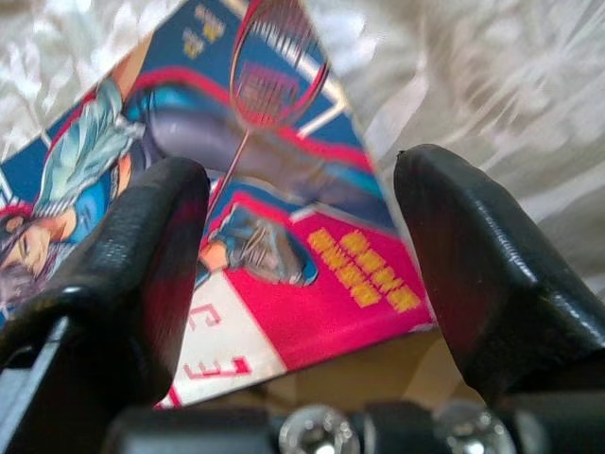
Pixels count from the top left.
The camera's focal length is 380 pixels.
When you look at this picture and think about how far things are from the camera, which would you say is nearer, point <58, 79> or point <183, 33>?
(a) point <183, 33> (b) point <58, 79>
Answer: (a) point <183, 33>
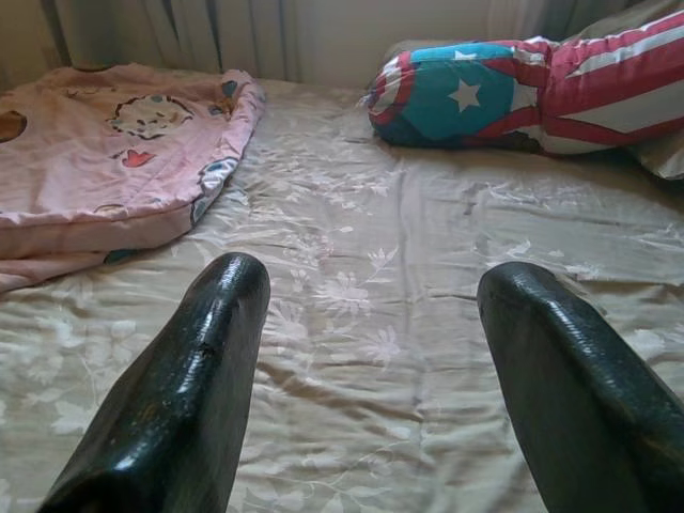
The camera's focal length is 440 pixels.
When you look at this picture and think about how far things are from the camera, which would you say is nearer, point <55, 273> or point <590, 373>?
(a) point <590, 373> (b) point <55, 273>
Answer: (a) point <590, 373>
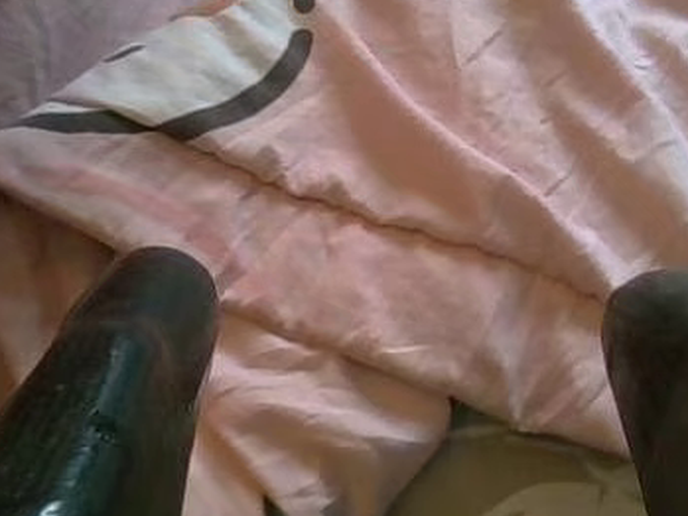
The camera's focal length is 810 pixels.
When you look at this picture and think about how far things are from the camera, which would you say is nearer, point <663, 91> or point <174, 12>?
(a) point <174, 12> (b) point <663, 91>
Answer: (b) point <663, 91>
